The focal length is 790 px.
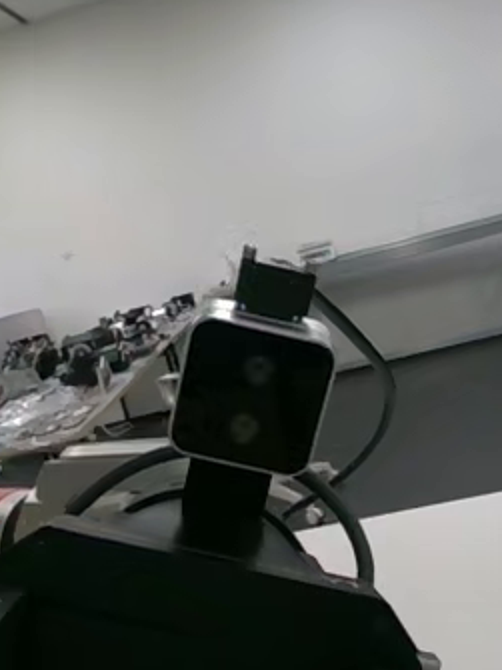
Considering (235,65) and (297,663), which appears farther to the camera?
(235,65)

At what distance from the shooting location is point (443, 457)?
3.590 metres

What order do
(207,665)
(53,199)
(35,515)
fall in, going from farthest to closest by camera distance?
1. (53,199)
2. (35,515)
3. (207,665)

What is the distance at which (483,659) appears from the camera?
0.725 metres

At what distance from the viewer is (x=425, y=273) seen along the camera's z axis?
5.305 metres

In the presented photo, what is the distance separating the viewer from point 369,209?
5.185m

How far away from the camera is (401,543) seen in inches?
40.05

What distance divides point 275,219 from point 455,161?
120.5 centimetres

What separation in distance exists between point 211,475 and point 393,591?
718mm

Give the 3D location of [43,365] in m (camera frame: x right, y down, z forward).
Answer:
(-0.926, 0.136, 3.495)

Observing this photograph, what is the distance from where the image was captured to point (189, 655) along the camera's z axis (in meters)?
0.199

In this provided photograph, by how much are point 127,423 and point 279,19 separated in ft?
9.141

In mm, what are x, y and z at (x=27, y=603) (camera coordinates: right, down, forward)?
(-58, 69, 198)

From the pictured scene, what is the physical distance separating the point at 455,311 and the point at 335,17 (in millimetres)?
2039

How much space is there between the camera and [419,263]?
5306mm

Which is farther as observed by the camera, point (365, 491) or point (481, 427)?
point (481, 427)

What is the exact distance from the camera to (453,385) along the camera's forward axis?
4711mm

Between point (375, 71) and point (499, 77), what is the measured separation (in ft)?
2.512

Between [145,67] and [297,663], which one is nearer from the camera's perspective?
[297,663]

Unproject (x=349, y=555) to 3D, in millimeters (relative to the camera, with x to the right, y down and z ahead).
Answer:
(128, 288, 1012)

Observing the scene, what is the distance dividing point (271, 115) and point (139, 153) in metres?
0.913

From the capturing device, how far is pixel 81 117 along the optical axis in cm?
534.9

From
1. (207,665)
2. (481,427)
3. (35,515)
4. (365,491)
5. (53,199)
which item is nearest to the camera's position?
(207,665)
